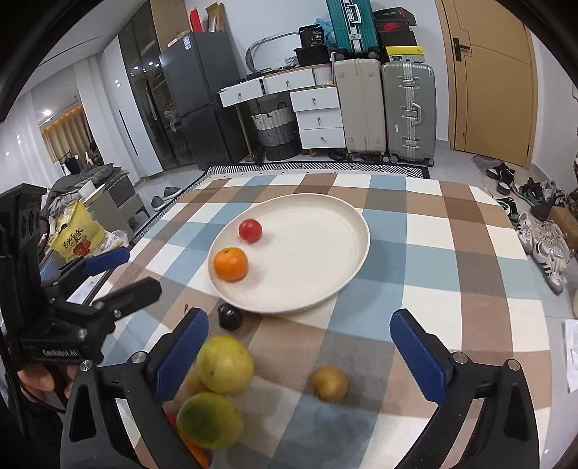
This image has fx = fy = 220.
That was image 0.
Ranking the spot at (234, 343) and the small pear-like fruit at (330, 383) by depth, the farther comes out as the spot at (234, 343).
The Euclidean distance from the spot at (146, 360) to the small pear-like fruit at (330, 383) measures 0.144 metres.
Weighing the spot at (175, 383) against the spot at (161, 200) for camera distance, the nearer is the spot at (175, 383).
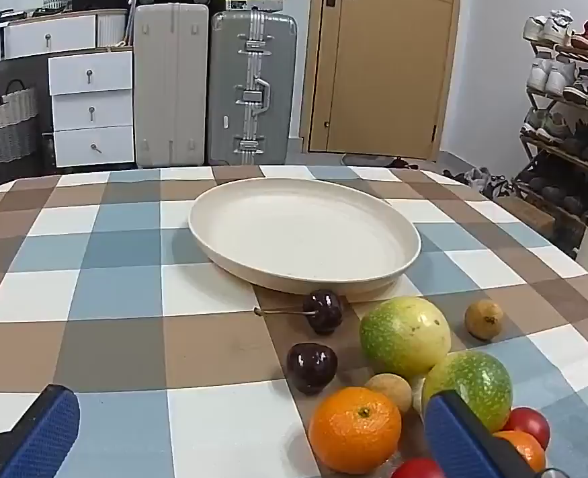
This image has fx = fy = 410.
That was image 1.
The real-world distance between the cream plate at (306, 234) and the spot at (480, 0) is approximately 2.955 metres.
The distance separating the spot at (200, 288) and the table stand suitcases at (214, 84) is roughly 1.715 metres.
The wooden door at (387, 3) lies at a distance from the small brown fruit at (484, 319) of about 2.701 metres.
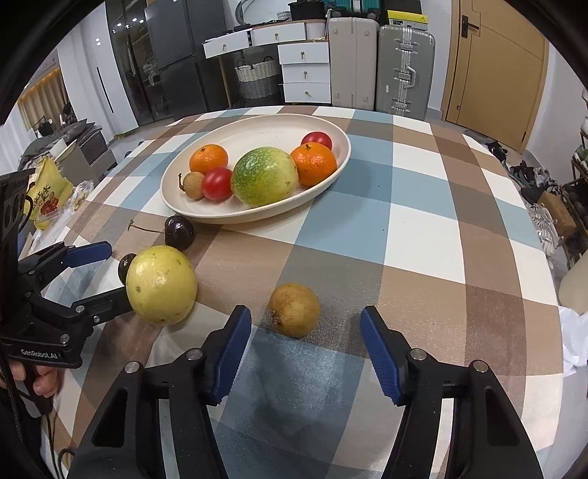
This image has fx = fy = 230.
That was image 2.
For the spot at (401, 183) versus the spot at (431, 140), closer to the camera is the spot at (401, 183).
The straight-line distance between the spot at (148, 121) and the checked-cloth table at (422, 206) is 3.530 metres.
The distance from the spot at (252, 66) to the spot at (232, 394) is 2.151 metres.
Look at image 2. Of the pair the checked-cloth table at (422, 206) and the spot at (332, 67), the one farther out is the spot at (332, 67).
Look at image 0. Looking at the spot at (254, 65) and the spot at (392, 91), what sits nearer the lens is the spot at (392, 91).
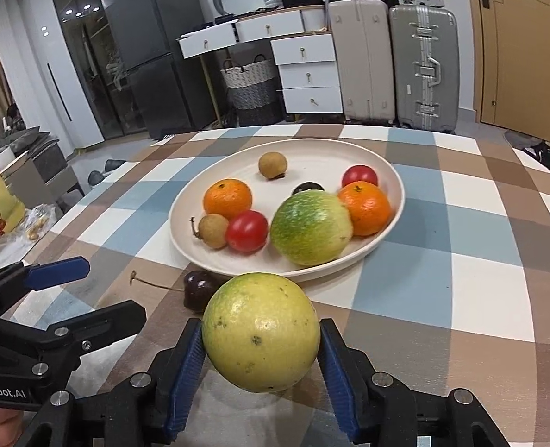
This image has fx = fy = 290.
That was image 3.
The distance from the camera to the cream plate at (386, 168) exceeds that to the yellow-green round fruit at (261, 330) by 0.181 metres.
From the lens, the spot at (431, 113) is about 1.496 metres away.
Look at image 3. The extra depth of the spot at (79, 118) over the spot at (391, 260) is 2.616 metres.
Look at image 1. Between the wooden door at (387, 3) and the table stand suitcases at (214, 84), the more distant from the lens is the wooden door.
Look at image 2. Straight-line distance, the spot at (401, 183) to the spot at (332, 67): 1.709 metres.
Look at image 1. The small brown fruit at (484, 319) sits 0.328 metres from the camera.
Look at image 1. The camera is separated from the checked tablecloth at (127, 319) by 0.307 metres.
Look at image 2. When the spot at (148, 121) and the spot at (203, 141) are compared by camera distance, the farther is the spot at (148, 121).
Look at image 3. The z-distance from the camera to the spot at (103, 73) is 2.324 metres.
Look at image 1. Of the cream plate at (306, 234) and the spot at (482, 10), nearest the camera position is the cream plate at (306, 234).
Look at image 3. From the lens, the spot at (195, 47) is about 1.752 metres away.
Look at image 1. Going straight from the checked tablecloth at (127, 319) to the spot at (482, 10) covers 3.126 metres.
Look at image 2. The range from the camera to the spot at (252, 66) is 1.386 metres.
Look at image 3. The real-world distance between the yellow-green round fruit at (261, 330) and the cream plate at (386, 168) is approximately 0.237 metres.
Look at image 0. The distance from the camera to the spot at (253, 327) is 0.247 metres.
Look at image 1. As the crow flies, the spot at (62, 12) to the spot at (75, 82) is 0.372 metres.
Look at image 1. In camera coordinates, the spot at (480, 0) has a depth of 2.427 metres.
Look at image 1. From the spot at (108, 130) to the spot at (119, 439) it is 1.948 metres.
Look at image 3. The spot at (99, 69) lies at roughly 2.298 metres from the camera.
